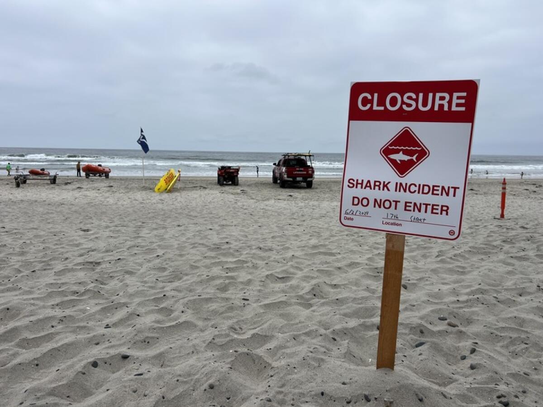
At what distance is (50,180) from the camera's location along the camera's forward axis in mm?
19766

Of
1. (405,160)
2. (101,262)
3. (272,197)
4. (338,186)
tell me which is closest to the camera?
(405,160)

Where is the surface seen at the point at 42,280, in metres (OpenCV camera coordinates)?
(-2.71, 0.91, 4.21)

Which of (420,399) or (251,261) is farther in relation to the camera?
(251,261)

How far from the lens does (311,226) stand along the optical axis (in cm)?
779

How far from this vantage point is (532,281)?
4.43m

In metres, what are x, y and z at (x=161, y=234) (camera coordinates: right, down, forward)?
(-2.05, 0.59, 6.67)

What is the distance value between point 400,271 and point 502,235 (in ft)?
19.1

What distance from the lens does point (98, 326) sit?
126 inches

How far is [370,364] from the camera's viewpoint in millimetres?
2688

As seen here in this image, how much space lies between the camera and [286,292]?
13.2 ft

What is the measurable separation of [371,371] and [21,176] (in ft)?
65.6

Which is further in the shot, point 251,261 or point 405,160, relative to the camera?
point 251,261

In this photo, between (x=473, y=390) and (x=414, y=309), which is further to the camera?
(x=414, y=309)

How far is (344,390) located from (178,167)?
42.5m

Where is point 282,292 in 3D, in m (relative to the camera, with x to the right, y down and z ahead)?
(0.12, 1.00, 4.01)

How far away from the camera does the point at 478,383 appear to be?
249 centimetres

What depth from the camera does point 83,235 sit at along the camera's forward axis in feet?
21.2

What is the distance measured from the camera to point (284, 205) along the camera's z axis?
1180 centimetres

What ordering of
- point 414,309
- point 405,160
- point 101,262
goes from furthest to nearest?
1. point 101,262
2. point 414,309
3. point 405,160

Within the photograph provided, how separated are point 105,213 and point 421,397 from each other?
868 cm

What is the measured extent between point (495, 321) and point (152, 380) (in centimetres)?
311

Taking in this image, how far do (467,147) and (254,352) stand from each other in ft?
6.83
